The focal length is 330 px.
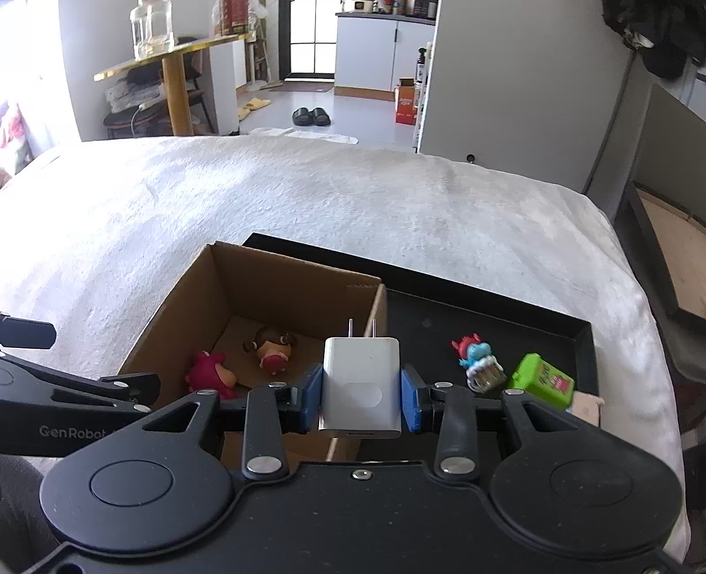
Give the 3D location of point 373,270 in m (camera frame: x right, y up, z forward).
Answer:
(0.012, 0.023, 0.340)

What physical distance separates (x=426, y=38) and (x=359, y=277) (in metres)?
2.432

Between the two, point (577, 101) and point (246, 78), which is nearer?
point (577, 101)

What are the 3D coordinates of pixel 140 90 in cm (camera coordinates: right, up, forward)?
(-102.2, 93.0, 105.0)

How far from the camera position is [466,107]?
4.061 feet

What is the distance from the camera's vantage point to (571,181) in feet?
4.367

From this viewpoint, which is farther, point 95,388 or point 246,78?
point 246,78

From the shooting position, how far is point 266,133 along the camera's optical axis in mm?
1645

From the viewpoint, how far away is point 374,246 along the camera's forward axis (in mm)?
413

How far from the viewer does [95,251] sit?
0.379 meters

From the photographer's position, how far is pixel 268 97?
87.77 inches

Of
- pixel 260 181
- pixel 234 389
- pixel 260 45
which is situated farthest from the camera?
pixel 260 45

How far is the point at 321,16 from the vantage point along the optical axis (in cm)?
210.1

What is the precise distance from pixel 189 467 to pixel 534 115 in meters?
1.601

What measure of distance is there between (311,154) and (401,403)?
574 millimetres

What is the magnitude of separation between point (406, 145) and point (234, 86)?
1030mm

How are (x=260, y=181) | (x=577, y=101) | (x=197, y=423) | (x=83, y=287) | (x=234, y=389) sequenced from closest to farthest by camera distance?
(x=197, y=423), (x=234, y=389), (x=83, y=287), (x=260, y=181), (x=577, y=101)

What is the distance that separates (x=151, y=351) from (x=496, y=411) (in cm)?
21.3

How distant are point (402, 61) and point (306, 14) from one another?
42.87 inches

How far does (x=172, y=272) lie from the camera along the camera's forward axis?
0.354 m

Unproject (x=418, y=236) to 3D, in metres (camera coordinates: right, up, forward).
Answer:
(0.076, 0.074, 0.435)

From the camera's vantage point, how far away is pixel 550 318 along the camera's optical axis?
0.311 metres
